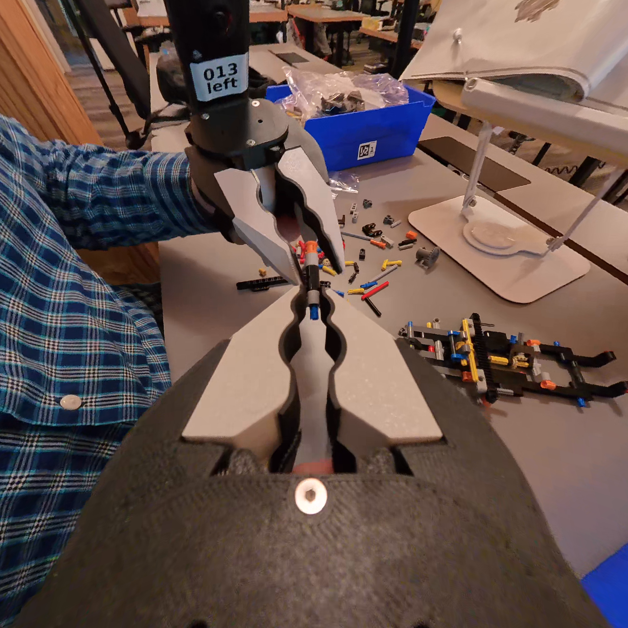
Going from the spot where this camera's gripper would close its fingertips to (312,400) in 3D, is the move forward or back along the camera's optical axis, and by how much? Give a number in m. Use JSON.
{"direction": "forward", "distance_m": 0.109}

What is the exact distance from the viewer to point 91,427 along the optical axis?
0.18m

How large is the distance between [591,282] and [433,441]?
45.9 cm

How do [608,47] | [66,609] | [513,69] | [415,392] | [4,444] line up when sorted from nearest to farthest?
[66,609], [415,392], [4,444], [608,47], [513,69]

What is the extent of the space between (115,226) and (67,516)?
29.6 cm

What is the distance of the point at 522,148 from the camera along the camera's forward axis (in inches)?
90.97

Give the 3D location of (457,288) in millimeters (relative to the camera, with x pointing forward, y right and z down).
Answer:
(350, 191, -34)

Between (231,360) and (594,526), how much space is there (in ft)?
0.99

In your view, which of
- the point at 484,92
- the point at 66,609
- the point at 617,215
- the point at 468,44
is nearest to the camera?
the point at 66,609

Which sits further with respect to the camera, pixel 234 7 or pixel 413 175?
pixel 413 175

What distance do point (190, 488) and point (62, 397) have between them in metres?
0.18

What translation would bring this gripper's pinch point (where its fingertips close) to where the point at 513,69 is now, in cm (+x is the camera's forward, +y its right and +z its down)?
(11.1, 19.9, -23.0)

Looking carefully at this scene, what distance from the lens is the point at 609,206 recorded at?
0.47 meters

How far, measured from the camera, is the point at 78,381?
184mm

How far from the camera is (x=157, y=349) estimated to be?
0.943 ft

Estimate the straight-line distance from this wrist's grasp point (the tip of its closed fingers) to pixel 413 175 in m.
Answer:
0.51

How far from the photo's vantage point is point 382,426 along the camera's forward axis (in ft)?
0.22

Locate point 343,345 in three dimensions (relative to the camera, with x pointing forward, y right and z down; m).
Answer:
(0.094, 0.011, 0.011)

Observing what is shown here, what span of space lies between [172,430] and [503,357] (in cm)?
32.2

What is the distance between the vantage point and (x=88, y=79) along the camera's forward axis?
3824 mm

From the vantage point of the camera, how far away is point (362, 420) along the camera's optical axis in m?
0.07

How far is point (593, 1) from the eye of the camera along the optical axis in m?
0.23

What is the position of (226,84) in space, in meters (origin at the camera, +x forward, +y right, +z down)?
(0.187, -0.062, -0.163)

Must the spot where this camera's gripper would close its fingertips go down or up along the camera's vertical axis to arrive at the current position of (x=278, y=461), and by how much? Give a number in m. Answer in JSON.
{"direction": "down", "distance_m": 0.143}

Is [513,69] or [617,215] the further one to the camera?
[617,215]

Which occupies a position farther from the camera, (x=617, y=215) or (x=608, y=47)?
(x=617, y=215)

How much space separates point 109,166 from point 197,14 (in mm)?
232
